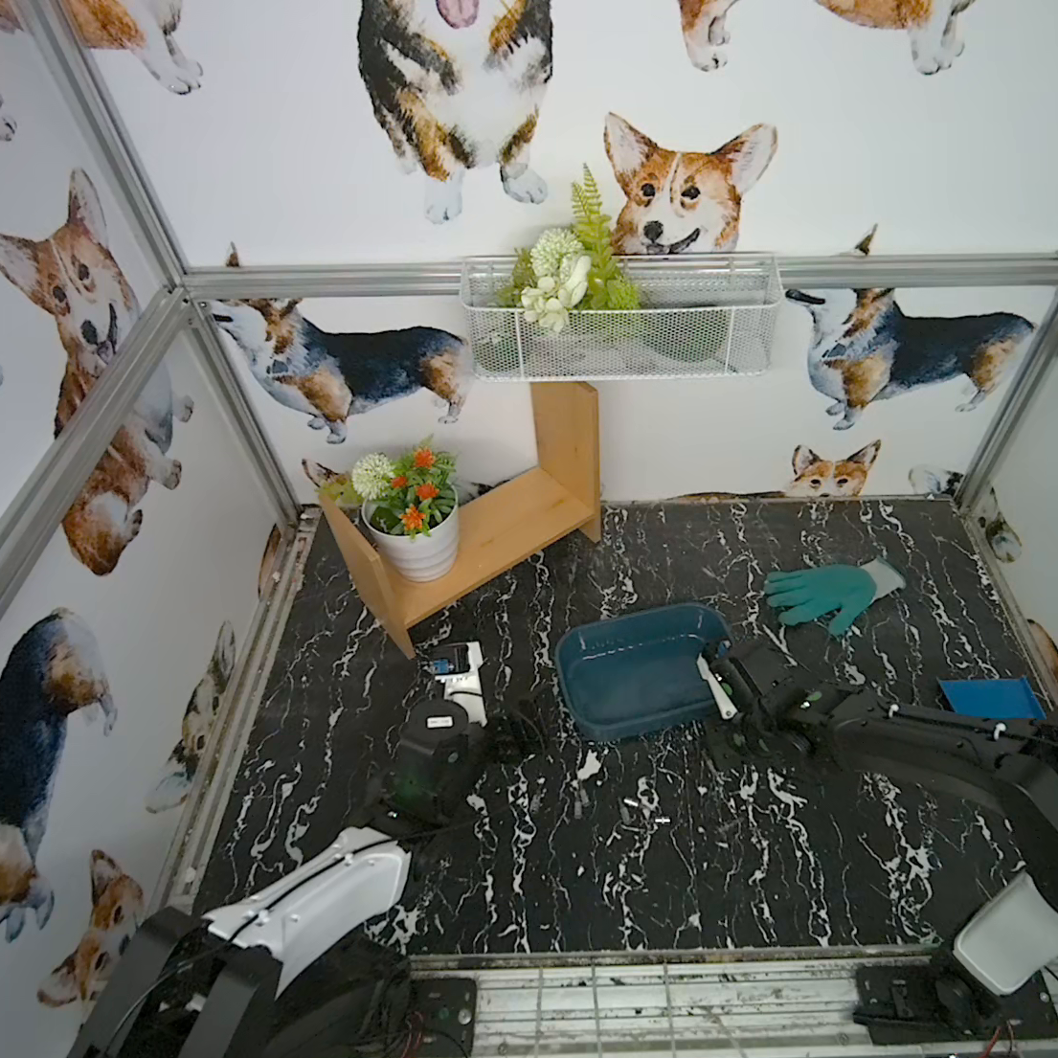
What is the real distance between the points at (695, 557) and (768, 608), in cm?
14.9
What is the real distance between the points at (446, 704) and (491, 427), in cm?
58.3
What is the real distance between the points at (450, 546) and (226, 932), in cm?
60.8
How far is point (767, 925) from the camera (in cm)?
81.4
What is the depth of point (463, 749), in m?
0.68
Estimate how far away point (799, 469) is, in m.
1.25
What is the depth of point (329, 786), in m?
0.92
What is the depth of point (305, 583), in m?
1.14
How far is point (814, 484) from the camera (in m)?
1.27
